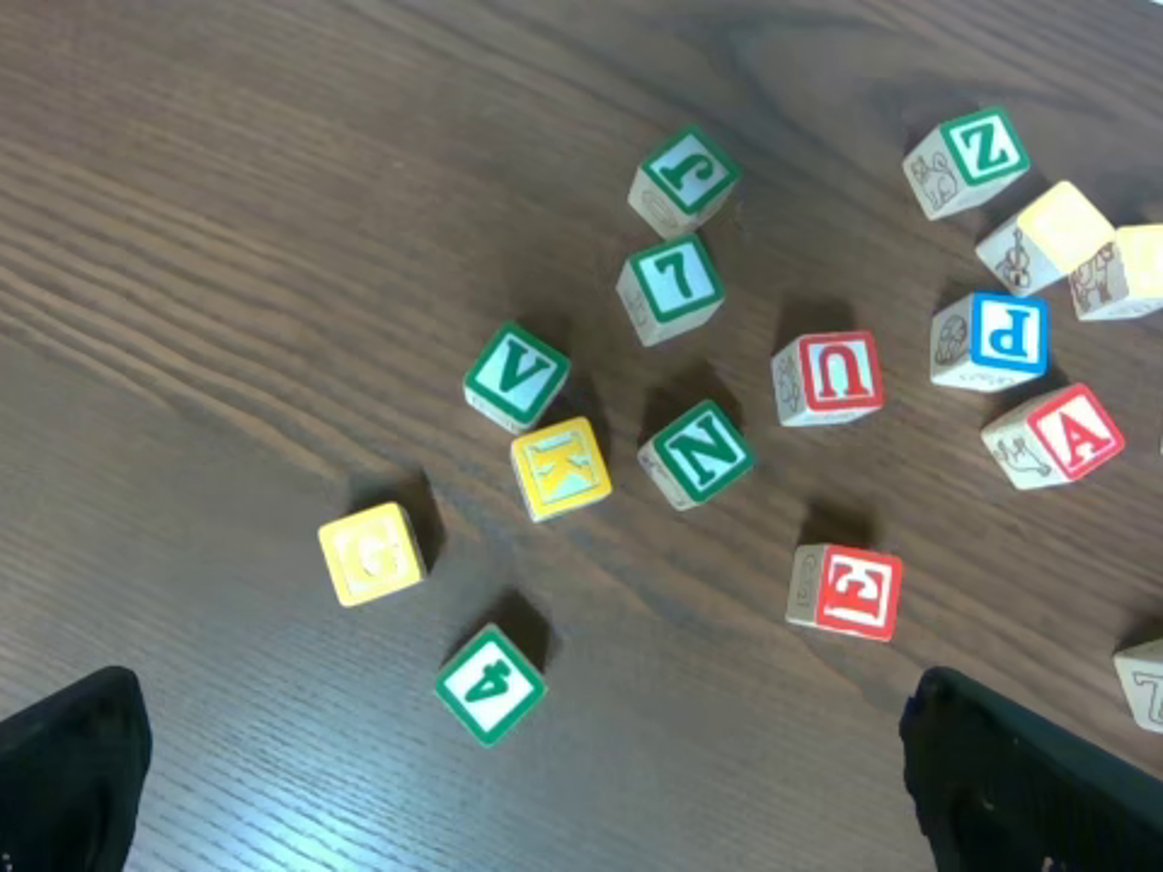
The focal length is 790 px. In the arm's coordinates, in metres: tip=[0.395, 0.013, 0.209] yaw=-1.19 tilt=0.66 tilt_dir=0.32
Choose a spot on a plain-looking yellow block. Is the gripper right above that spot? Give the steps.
Plain-looking yellow block: at (364, 541)
Spot straight below the gripper: (489, 636)
Error right in the image: about -0.045 m
Error up in the image: about 0.033 m
Image right, in the arm's axes = (cos(yaw), sin(yaw)) = (cos(-1.19), sin(-1.19)) = (0.372, -0.928)
Image up, in the arm's axes = (-sin(yaw), cos(yaw)) = (0.928, 0.372)
Move = error right * image right + error up * image up = -0.045 * (0.372, -0.928) + 0.033 * (0.928, 0.372) = (0.014, 0.054) m
New position = tip + move = (0.395, 0.013) + (0.014, 0.054) = (0.409, 0.067) m
Length of the move = sqrt(0.014^2 + 0.054^2) = 0.056 m
Lined up (within 0.02 m)? 0.056 >= 0.02, so no
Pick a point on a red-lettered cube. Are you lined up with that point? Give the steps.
Red-lettered cube: at (844, 592)
Spot straight below the gripper: (489, 636)
Error right in the image: about 0.127 m
Error up in the image: about 0.017 m
Image right, in the arm's axes = (cos(yaw), sin(yaw)) = (cos(-1.19), sin(-1.19)) = (0.372, -0.928)
Image up, in the arm's axes = (-sin(yaw), cos(yaw)) = (0.928, 0.372)
Move = error right * image right + error up * image up = 0.127 * (0.372, -0.928) + 0.017 * (0.928, 0.372) = (0.063, -0.112) m
New position = tip + move = (0.395, 0.013) + (0.063, -0.112) = (0.458, -0.099) m
Length of the move = sqrt(0.063^2 + (-0.112)^2) = 0.129 m
Lined up (within 0.02 m)? 0.129 >= 0.02, so no
